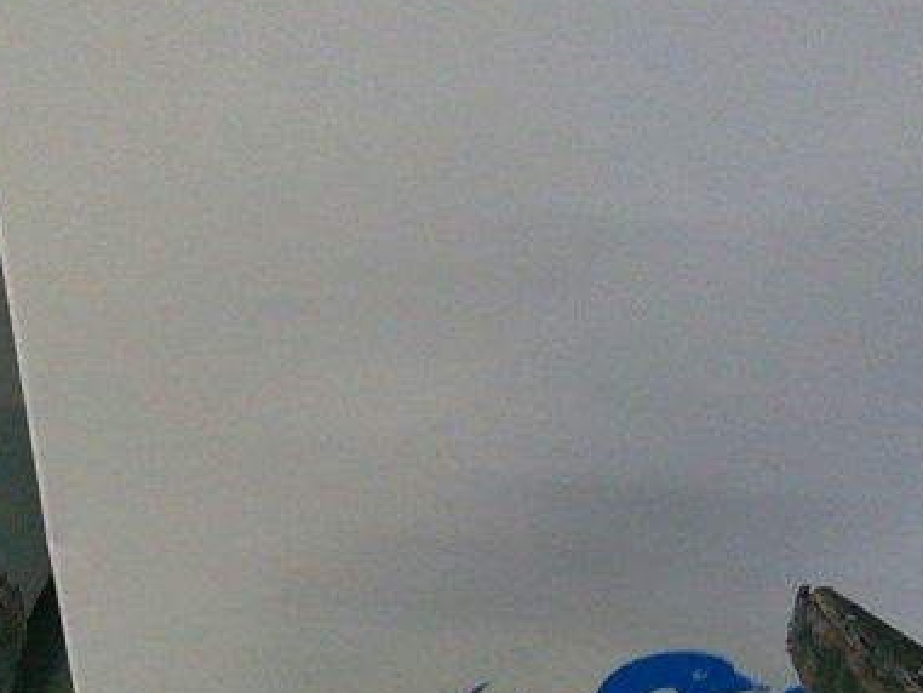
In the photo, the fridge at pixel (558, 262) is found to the right of the gripper.
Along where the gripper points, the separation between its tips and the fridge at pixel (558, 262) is 12.8 cm.
